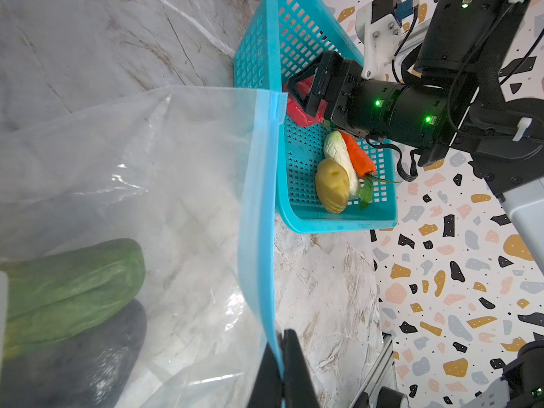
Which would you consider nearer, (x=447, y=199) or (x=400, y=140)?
(x=400, y=140)

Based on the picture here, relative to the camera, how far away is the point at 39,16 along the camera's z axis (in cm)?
18.3

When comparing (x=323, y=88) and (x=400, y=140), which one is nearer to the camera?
(x=400, y=140)

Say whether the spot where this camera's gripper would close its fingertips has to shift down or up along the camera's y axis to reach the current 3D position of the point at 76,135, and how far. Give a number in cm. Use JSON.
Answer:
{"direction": "up", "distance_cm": 10.5}

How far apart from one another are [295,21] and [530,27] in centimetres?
51.4

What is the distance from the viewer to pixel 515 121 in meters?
0.175

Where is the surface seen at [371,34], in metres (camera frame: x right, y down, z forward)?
(0.119, -0.187, 0.276)

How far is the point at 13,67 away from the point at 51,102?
25 millimetres

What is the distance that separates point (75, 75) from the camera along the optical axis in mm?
193

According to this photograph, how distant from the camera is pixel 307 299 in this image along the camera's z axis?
37.9 cm

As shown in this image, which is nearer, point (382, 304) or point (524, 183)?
point (524, 183)

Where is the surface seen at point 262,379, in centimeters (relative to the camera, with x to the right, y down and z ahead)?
(-0.3, 5.0, 6.7)

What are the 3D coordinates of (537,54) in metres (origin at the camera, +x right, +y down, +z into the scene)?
(0.523, -0.274, 0.446)

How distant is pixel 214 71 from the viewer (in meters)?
0.291

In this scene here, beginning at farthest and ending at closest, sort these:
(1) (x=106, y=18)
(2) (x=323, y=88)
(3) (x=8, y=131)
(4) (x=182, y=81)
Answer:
1. (2) (x=323, y=88)
2. (4) (x=182, y=81)
3. (1) (x=106, y=18)
4. (3) (x=8, y=131)

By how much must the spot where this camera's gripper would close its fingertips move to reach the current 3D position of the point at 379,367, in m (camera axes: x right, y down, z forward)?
(0.280, 0.343, 0.477)

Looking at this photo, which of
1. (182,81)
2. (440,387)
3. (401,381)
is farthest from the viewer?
(401,381)

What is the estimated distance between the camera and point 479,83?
197 mm

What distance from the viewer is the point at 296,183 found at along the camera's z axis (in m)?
0.384

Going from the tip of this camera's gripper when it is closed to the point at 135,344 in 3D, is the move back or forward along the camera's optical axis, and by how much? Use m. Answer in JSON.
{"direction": "forward", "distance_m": 0.105}

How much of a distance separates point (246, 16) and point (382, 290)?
0.693 meters

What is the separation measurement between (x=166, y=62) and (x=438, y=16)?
263 mm

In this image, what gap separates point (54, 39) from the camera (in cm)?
18.8

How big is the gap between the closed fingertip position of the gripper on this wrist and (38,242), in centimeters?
18.3

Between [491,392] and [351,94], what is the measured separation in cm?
37.9

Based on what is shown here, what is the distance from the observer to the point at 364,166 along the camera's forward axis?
0.443m

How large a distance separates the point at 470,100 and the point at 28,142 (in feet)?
1.206
